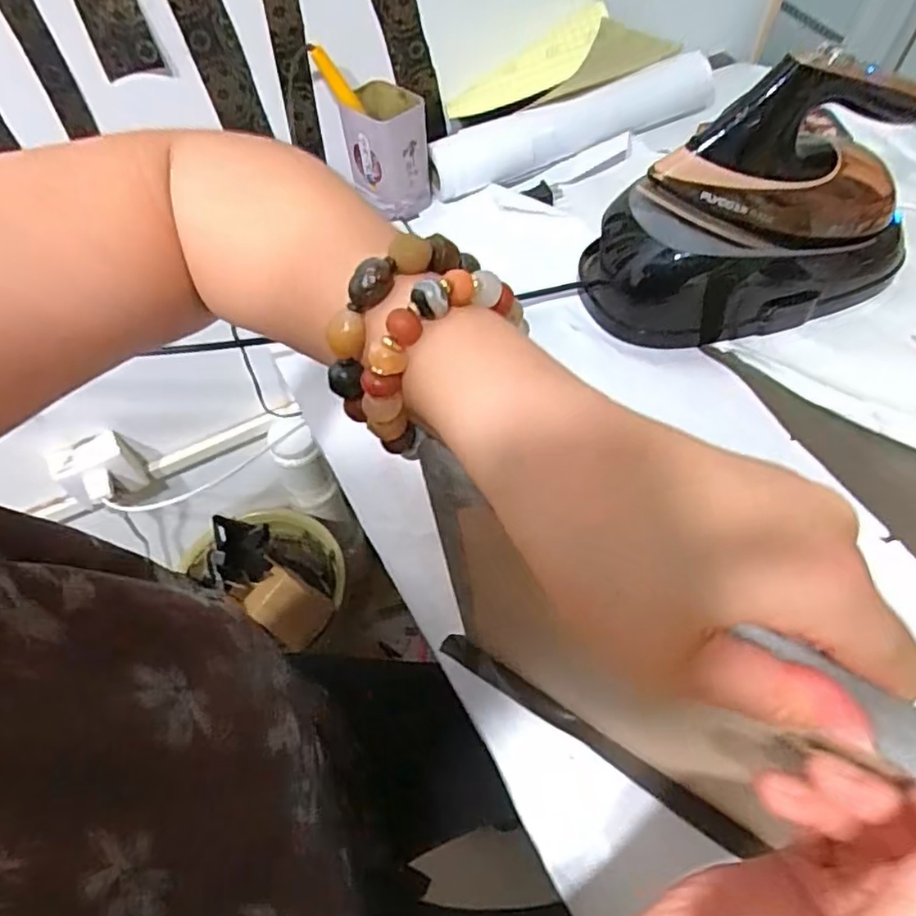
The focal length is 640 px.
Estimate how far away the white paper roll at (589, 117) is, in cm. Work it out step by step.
Endpoints: (436, 175), (713, 77)
Physical size: about 33.6 cm
Size in pixels = sqrt((713 - 436)^2 + (175 - 77)^2) = 294 px
Distance from the camera = focal length * physical size / size in pixels = 640 * 33.6 / 294 = 73.1 cm
